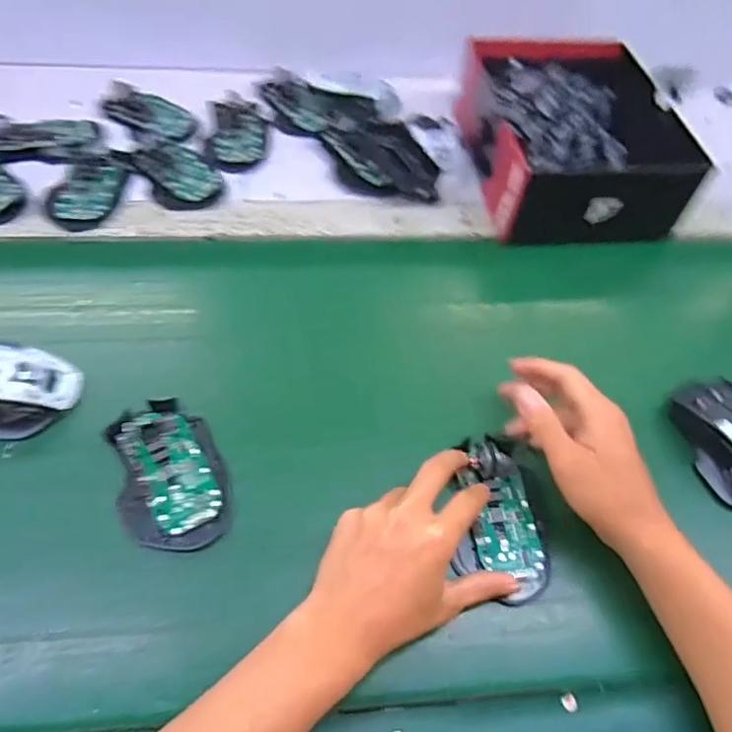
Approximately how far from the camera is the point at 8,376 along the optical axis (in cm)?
42.1

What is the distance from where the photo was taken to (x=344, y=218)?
0.589 m

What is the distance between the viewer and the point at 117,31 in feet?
4.129

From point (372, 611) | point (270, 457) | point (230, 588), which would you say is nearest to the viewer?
point (372, 611)

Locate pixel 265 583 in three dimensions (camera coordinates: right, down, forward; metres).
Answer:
(-0.100, 0.216, 0.572)

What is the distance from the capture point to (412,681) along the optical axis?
0.361m

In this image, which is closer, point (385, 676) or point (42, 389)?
point (385, 676)

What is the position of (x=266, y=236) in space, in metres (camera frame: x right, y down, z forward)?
(-0.099, -0.129, 0.572)

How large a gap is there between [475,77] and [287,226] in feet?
0.907

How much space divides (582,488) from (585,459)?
0.066ft

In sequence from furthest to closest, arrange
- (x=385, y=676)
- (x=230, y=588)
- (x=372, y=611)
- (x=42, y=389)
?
(x=230, y=588)
(x=42, y=389)
(x=385, y=676)
(x=372, y=611)

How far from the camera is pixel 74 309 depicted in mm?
491

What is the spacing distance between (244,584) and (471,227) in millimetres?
420

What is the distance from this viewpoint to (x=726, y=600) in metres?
0.342

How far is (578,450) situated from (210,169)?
460 mm

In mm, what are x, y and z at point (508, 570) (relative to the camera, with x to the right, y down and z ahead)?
(97, 140, 392)

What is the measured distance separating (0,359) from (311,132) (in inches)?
15.52

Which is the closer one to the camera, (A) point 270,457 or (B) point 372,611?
(B) point 372,611

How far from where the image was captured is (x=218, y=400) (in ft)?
1.914

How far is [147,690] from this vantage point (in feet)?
1.137

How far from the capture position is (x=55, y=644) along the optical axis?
1.172 ft

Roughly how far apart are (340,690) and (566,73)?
671mm

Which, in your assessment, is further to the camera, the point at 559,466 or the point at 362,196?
the point at 362,196
